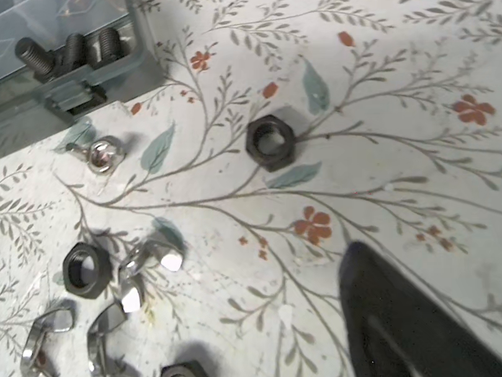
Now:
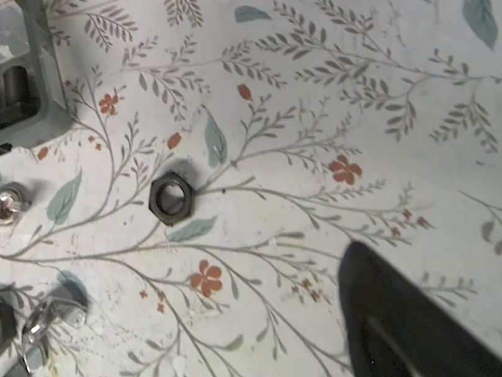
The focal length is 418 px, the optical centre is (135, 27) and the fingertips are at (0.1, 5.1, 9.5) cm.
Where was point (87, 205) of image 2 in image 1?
[180, 154]
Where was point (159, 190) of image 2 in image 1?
[257, 135]
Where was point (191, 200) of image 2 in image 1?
[292, 146]
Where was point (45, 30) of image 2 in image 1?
out of view
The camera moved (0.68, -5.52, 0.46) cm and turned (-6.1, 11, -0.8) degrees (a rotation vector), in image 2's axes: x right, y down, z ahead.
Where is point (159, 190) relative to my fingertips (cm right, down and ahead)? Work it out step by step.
Same point in image 1: (257, 135)
Lens distortion: small
Corrected for the turn = (257, 135) rotated by (6.1, -11, 0.8) degrees = (171, 87)
Parallax in y = 87 - 190 = -103 px
Pixels from centre = 87 - 27 = 60 px
Depth = (focal length · move down - pixels from centre · move ahead) / parallax = (418 · (-5.52) - 60 · 0.46) / (-103) = (-2307.36 - 27.6) / (-103) = -2334.96 / (-103) = 22.7 cm
Right of the camera ≈ 1.3 cm
Down from the camera ≈ 8.3 cm
From the fingertips = (right, down, depth) - fingertips = (1.3, 8.3, 22.7) - (0.1, 5.1, 9.5) = (1.2, 3.2, 13.2) cm
Between the fingers? no
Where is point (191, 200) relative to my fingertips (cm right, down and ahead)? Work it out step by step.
Same point in image 1: (292, 146)
Lens distortion: small
Corrected for the turn = (292, 146) rotated by (6.1, -11, 0.8) degrees = (202, 96)
Parallax in y = 96 - 200 = -104 px
Pixels from centre = 96 - 27 = 69 px
Depth = (focal length · move down - pixels from centre · move ahead) / parallax = (418 · (-5.52) - 69 · 0.46) / (-104) = (-2307.36 - 31.74) / (-104) = -2339.1 / (-104) = 22.5 cm
Right of the camera ≈ 3.1 cm
Down from the camera ≈ 8.7 cm
From the fingertips = (right, down, depth) - fingertips = (3.1, 8.7, 22.5) - (0.1, 5.1, 9.5) = (3.0, 3.6, 13.0) cm
Between the fingers? no
